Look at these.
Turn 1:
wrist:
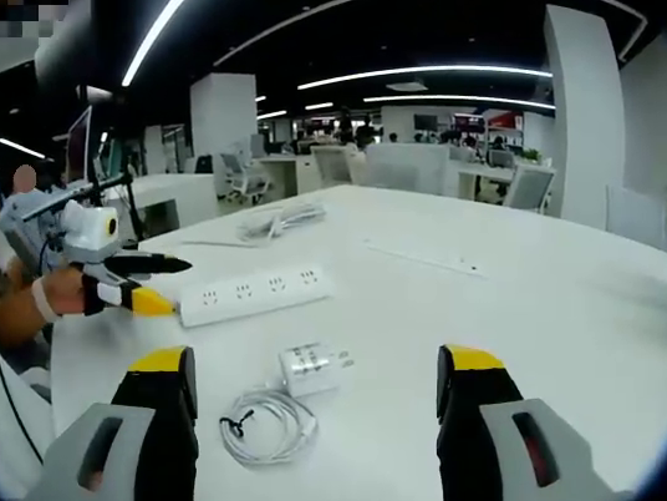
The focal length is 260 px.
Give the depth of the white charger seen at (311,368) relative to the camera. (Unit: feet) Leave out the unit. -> 0.7
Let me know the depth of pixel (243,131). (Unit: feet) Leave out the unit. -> 15.1
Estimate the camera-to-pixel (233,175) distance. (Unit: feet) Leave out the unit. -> 12.2
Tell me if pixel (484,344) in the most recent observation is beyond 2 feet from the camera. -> No.
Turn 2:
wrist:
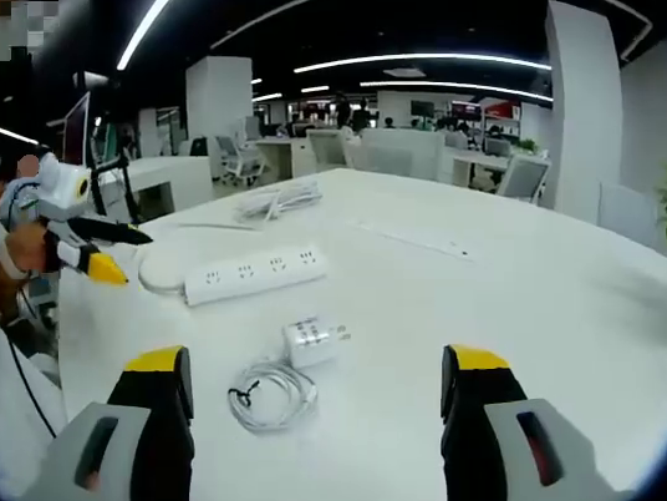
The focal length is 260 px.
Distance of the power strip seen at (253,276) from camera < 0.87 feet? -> No.
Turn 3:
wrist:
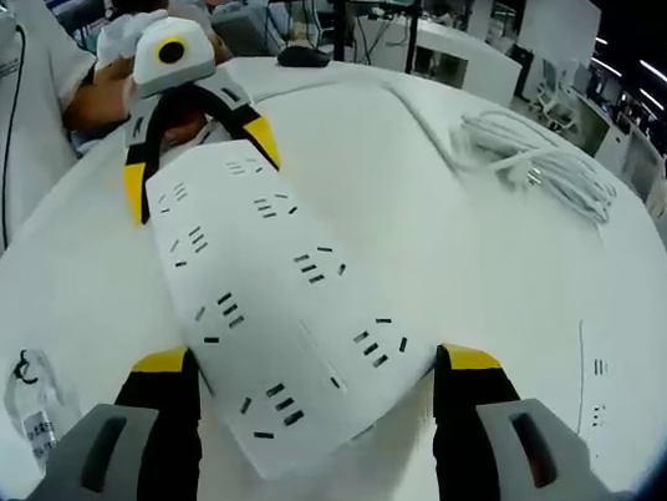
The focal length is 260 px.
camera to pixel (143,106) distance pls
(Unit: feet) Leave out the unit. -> 0.5
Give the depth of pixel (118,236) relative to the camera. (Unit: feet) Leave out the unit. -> 0.5
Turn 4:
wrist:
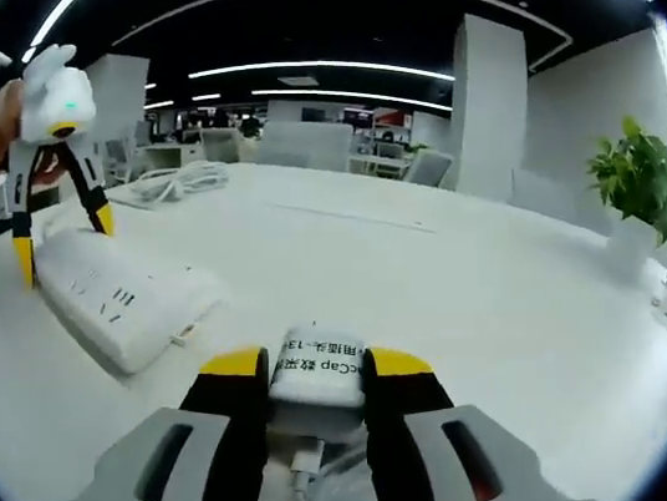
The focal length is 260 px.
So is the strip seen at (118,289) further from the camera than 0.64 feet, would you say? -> No.
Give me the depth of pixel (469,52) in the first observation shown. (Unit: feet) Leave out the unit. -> 9.5
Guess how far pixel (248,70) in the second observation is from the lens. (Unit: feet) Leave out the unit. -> 13.9
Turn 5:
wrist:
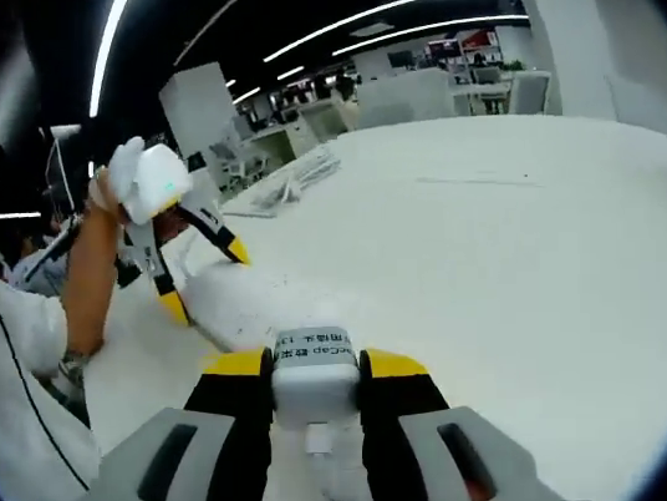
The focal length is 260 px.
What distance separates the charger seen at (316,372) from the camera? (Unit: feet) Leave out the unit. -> 0.3
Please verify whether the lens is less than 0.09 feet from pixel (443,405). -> No.
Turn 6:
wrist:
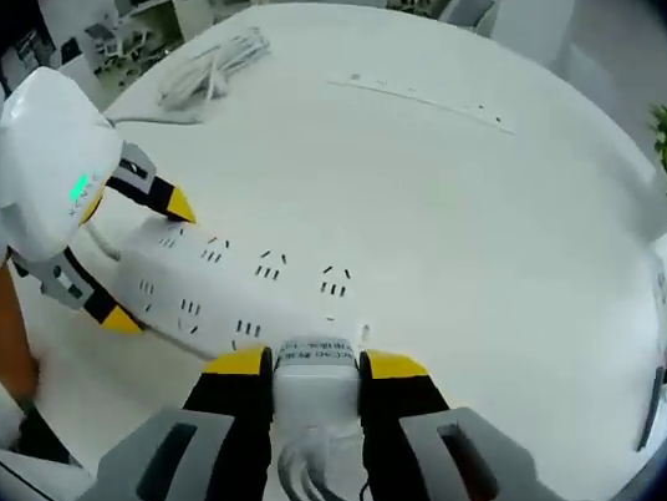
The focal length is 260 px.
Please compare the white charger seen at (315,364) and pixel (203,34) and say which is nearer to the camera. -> white charger seen at (315,364)
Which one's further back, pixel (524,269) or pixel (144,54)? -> pixel (144,54)
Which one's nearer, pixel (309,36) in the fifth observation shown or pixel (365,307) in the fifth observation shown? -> pixel (365,307) in the fifth observation shown
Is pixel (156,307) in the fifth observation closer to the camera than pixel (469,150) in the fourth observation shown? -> Yes.
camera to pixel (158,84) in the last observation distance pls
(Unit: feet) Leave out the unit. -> 1.1
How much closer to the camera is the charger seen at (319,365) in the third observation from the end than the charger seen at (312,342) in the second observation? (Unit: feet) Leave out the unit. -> 0.4
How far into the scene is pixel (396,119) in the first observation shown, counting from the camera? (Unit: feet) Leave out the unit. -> 15.8
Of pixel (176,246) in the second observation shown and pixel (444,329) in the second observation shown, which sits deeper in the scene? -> pixel (176,246) in the second observation shown
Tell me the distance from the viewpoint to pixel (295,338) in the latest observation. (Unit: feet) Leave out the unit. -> 0.5
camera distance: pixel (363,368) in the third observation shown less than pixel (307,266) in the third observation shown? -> Yes.
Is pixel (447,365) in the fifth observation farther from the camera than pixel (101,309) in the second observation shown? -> No.
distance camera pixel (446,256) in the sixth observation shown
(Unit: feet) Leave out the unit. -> 0.7
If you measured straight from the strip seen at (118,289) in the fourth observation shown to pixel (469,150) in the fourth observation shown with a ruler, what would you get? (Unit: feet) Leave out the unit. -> 8.8
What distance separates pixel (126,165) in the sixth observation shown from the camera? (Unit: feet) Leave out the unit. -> 0.4
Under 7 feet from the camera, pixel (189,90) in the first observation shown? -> No.
